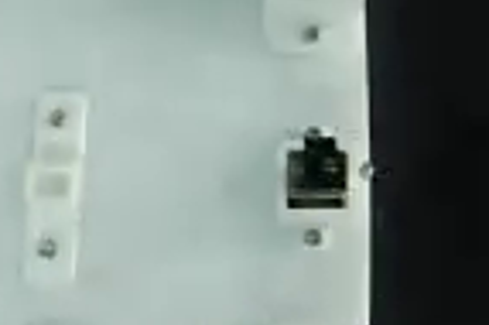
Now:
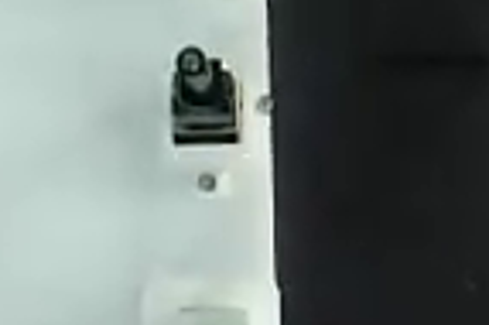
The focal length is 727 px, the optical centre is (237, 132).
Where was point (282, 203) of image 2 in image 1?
[378, 255]
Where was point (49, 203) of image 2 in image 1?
[170, 255]
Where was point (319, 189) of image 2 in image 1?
[412, 245]
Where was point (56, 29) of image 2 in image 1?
[175, 93]
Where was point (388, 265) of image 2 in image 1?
[470, 313]
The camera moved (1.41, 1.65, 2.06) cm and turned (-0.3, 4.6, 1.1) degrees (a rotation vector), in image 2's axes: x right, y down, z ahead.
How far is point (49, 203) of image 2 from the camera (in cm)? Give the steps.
Match in image 1: (170, 255)
Lens distortion: too large to triangulate
Depth by eye: about 18.8 cm
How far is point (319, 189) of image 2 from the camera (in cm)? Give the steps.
Match in image 1: (412, 245)
Lens distortion: too large to triangulate
Depth by eye: about 19.9 cm
